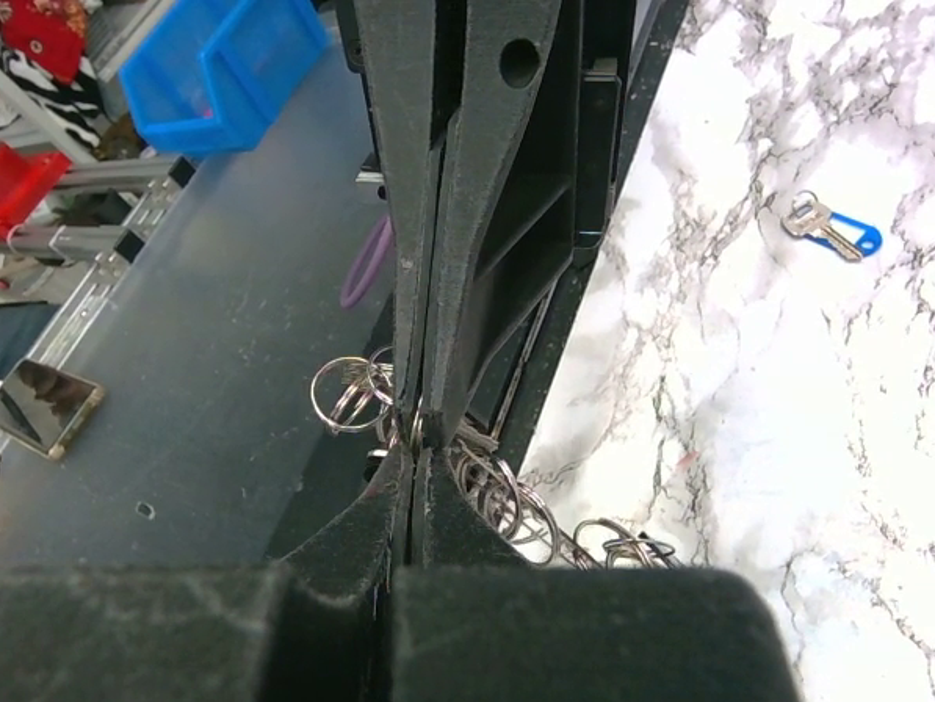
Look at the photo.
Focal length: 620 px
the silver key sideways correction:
right: 23.1 centimetres
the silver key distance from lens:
37.4 centimetres
